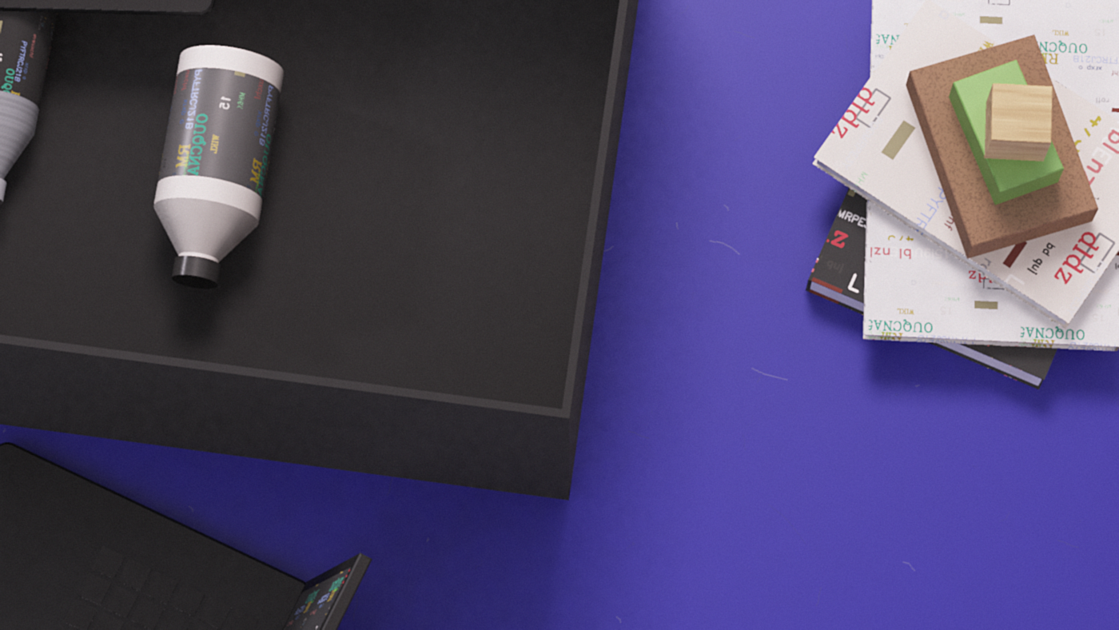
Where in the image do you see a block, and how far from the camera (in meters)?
(1018, 122), 2.141 meters

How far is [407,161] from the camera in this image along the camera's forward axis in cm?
228.6

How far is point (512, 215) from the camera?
2276mm

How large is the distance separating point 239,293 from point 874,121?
42.9cm

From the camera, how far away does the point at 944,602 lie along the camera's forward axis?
7.246ft

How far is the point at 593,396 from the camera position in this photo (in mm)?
2245

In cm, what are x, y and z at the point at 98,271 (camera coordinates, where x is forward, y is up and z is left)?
(226.6, 2.9, 30.2)

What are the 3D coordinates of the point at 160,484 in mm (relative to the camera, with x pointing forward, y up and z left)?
(2230, -109, 257)

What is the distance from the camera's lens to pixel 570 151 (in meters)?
2.29

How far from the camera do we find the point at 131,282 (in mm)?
2264

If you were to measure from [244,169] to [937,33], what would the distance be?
459mm

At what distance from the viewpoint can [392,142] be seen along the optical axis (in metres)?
2.29

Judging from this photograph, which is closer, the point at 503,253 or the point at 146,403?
the point at 146,403

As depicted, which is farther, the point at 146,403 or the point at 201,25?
the point at 201,25

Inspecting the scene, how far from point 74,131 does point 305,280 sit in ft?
0.61

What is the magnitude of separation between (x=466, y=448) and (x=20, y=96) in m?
0.39

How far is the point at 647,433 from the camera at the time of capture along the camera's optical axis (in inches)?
88.14
